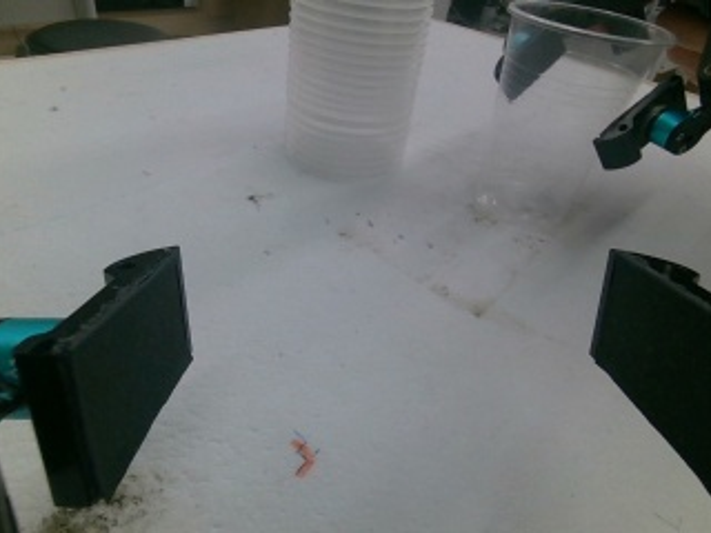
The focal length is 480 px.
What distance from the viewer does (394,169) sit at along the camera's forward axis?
0.277m

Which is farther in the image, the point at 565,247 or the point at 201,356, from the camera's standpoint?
the point at 565,247

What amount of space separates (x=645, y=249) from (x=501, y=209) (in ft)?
0.250

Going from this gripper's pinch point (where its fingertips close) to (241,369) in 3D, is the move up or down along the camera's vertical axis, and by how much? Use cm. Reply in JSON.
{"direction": "down", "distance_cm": 2.6}

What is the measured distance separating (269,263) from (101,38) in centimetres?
111.4

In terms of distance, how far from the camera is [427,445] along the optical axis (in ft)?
0.471

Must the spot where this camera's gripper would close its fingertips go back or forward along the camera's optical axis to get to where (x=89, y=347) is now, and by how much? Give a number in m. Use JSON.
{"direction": "back", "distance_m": 0.049}

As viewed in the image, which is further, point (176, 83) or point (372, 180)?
point (176, 83)

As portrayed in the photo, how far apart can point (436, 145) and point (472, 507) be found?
9.49 inches

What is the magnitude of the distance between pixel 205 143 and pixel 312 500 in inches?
8.56

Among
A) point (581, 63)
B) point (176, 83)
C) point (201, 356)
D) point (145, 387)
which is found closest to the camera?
point (145, 387)

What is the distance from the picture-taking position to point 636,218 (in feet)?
0.917

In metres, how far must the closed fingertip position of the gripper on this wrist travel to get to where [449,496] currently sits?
0.061

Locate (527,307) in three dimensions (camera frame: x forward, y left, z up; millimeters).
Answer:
(201, -71, -17)

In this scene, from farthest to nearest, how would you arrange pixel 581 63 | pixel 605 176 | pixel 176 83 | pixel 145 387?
pixel 176 83 > pixel 605 176 > pixel 581 63 > pixel 145 387

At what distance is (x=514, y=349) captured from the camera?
7.09 inches

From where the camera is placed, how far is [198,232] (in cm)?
21.0

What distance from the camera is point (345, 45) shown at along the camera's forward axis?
0.221m

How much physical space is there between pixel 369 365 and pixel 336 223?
8.7cm

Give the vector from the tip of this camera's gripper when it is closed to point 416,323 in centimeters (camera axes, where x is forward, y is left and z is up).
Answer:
(7.0, -1.6, -1.4)

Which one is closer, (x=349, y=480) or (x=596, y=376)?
(x=349, y=480)

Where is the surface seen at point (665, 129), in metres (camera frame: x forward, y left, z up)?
(0.201, -0.128, 0.057)

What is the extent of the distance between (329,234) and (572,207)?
148 millimetres

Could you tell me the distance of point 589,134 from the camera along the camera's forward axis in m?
0.226

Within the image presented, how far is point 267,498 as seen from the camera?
0.407 ft

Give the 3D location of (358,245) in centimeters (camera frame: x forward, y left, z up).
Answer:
(21.9, -0.1, 1.0)

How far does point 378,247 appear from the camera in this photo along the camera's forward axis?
0.220 m
